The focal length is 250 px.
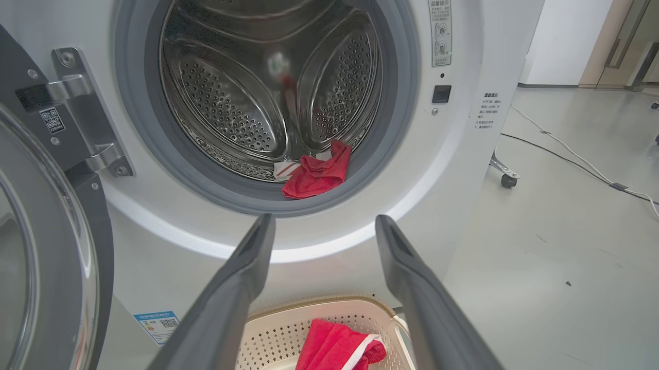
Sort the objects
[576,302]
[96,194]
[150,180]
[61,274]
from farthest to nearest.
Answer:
[576,302]
[150,180]
[96,194]
[61,274]

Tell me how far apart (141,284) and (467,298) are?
1.917ft

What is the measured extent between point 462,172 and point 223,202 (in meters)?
0.298

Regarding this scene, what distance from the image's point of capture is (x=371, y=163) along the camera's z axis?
1.003 ft

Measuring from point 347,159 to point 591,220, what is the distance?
881 mm

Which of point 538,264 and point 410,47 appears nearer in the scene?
point 410,47

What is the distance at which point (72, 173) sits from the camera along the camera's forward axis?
0.202 m

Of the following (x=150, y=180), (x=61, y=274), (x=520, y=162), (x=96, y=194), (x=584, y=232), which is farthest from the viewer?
(x=520, y=162)

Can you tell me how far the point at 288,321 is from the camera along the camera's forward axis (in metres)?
0.376

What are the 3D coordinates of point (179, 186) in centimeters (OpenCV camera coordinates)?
(-16.8, 0.4, 28.3)

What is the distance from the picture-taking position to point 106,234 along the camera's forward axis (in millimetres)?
230

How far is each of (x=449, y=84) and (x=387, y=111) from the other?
0.235 ft

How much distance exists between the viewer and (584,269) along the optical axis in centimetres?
57.7

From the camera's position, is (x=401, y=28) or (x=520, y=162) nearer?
(x=401, y=28)

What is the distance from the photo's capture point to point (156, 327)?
38.3cm

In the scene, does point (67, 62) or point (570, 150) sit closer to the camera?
point (67, 62)

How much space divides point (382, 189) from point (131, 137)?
11.34 inches

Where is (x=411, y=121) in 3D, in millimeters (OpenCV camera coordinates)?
(97, -70, 289)

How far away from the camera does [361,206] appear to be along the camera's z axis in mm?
342

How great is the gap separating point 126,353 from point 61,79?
452 millimetres

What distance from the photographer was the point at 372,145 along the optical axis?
306 mm

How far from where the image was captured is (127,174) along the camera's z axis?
26.2 centimetres

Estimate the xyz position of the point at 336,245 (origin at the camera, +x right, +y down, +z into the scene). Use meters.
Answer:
(0.013, 0.090, 0.357)
